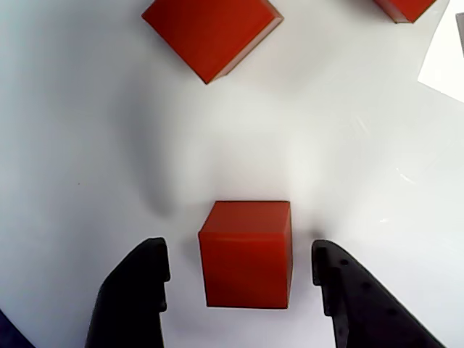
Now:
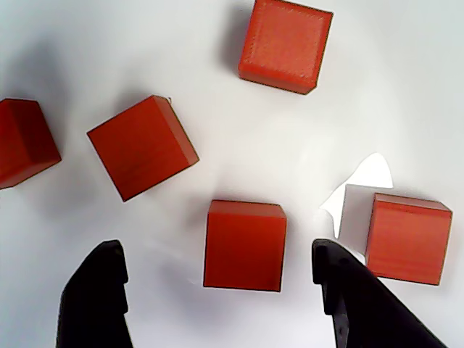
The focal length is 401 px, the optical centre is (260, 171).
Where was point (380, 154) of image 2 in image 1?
out of view
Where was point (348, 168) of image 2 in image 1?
out of view
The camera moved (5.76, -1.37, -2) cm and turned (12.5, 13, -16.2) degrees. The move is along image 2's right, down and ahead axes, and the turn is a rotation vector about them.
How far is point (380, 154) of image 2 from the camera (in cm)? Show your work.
Match in image 1: out of view, so can't triangulate
Estimated depth ~ 12.2 cm
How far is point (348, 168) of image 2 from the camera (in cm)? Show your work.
Match in image 1: out of view, so can't triangulate
Estimated depth ~ 12.1 cm
